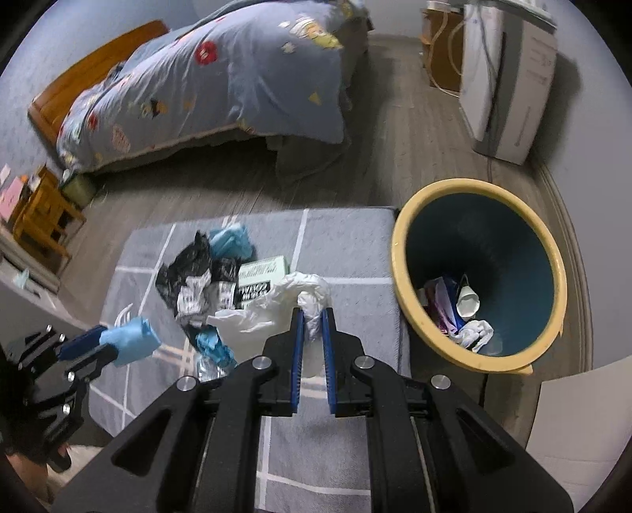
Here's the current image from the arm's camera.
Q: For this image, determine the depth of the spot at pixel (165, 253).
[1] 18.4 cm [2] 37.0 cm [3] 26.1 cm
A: 2
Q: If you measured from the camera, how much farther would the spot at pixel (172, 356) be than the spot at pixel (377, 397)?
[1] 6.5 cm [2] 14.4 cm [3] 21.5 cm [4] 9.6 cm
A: 3
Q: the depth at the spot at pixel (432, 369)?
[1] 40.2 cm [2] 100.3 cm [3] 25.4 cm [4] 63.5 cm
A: 1
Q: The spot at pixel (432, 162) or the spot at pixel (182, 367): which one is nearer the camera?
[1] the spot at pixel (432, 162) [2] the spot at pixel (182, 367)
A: 2
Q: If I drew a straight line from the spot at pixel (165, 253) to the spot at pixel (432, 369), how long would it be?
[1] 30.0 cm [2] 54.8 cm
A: 2
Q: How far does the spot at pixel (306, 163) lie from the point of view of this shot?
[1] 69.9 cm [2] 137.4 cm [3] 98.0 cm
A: 1
